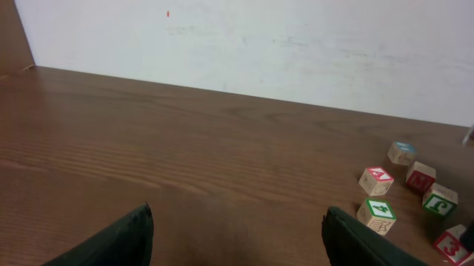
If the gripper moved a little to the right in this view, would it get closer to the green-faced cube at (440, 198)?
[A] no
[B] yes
B
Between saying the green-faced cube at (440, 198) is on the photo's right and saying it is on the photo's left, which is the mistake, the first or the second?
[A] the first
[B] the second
B
